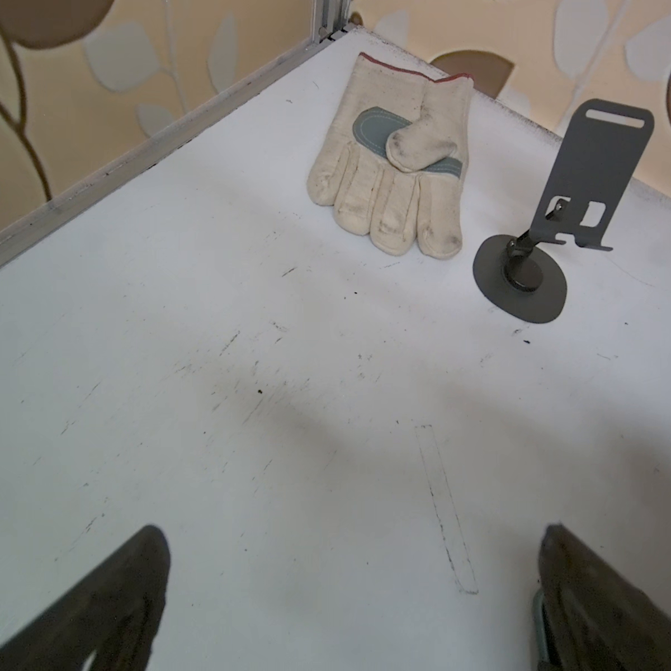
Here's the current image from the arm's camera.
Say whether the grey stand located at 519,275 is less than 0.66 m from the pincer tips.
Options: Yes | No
Yes

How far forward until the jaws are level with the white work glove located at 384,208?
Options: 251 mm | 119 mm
251 mm

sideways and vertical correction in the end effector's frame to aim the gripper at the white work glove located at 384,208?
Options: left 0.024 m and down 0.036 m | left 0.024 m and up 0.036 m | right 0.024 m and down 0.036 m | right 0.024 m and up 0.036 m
right 0.024 m and up 0.036 m

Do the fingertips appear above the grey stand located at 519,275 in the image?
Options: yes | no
no

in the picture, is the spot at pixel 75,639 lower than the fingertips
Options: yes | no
yes

